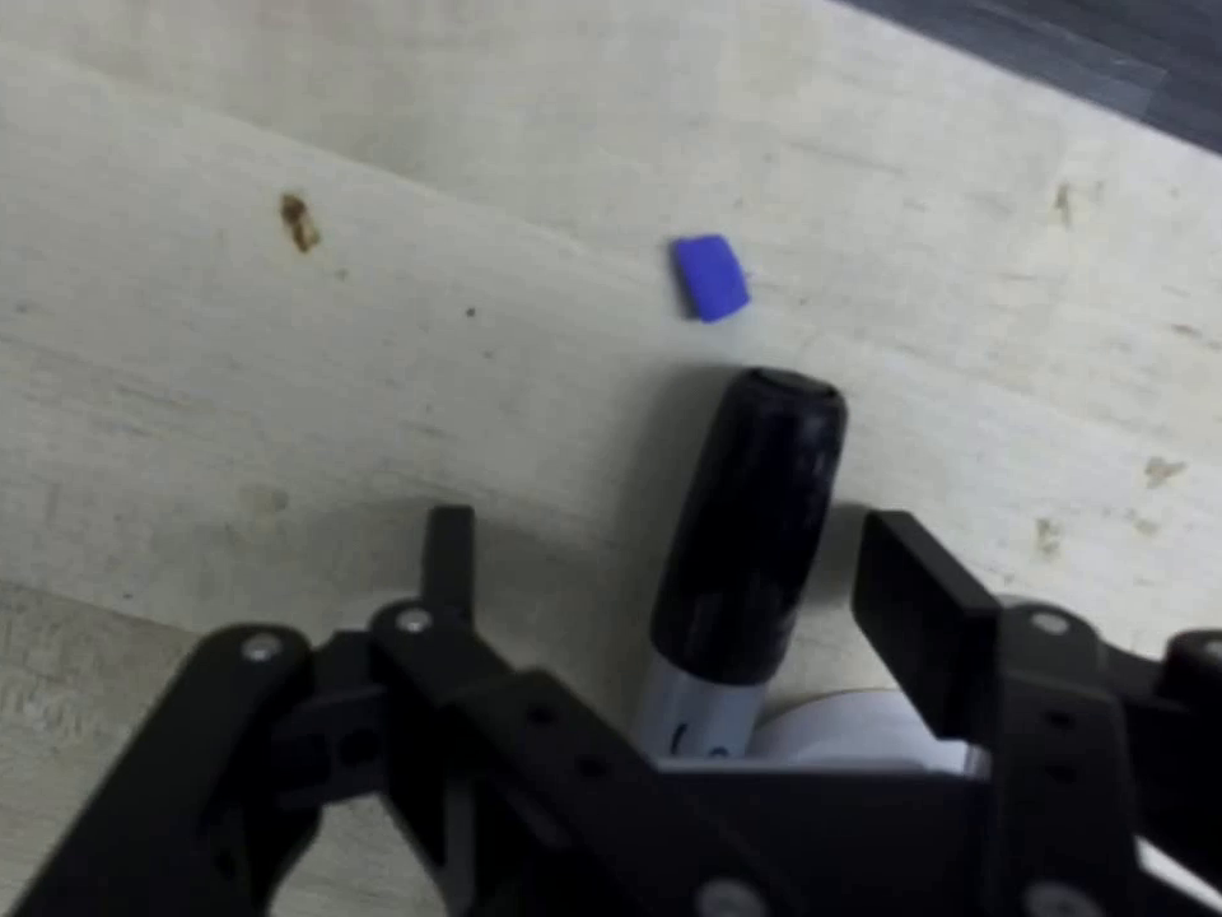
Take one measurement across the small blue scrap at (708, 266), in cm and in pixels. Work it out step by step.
Physical size ~ 1.3 cm
Opposite edges: (696, 237), (728, 315)
Apparent size = sqrt((728 - 696)**2 + (315 - 237)**2) = 84 px
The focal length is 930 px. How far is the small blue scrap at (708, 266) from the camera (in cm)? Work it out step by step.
Distance from the camera = focal length * physical size / apparent size = 930 * 1.3 / 84 = 14.4 cm
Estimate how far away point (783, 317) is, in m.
0.15
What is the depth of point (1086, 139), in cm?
14.4
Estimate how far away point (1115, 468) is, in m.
0.16
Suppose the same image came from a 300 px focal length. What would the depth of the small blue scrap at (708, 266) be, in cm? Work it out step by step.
Distance from the camera = focal length * physical size / apparent size = 300 * 1.3 / 84 = 4.6 cm
